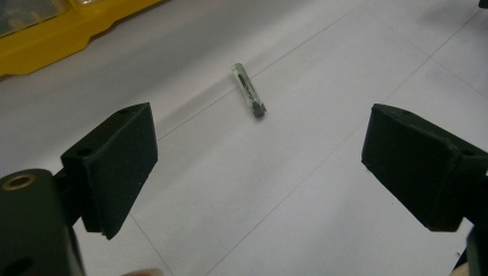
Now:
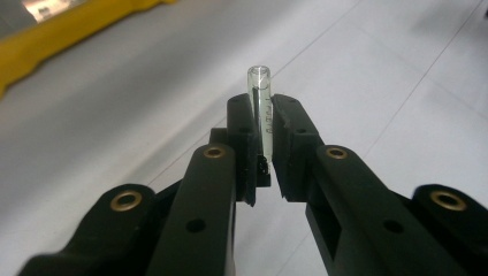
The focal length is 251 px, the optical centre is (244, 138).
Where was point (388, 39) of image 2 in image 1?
[398, 27]
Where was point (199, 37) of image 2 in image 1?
[237, 14]
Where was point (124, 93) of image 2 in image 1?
[177, 51]
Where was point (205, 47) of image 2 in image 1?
[241, 22]
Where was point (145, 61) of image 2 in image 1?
[193, 29]
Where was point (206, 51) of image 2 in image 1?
[242, 24]
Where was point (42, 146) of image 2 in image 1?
[114, 83]
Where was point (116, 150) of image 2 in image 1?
[170, 90]
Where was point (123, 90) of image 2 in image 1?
[176, 48]
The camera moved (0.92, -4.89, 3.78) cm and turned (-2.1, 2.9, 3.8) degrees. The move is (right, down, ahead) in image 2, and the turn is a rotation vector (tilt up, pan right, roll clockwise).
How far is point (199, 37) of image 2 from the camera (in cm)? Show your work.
Same point in image 1: (237, 14)
Lens distortion: small
Without the rotation = (237, 14) rotated by (2.1, -2.9, -3.8) degrees = (215, 3)
Parallax in y = 3 - 37 = -34 px
Pixels from centre = 3 - 138 = -135 px
Depth = (focal length × move down - pixels from centre × move ahead) / parallax = (251 × (-4.89) - (-135) × 3.78) / (-34) = (-1227.39 - (-510.3)) / (-34) = -717.09 / (-34) = 21.1 cm
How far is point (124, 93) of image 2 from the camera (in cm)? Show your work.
Same point in image 1: (177, 51)
Lens distortion: small
Without the rotation = (177, 51) rotated by (2.1, -2.9, -3.8) degrees = (156, 44)
Parallax in y = 44 - 93 = -49 px
Pixels from centre = 44 - 138 = -94 px
Depth = (focal length × move down - pixels from centre × move ahead) / parallax = (251 × (-4.89) - (-94) × 3.78) / (-49) = (-1227.39 - (-355.32)) / (-49) = -872.07 / (-49) = 17.8 cm
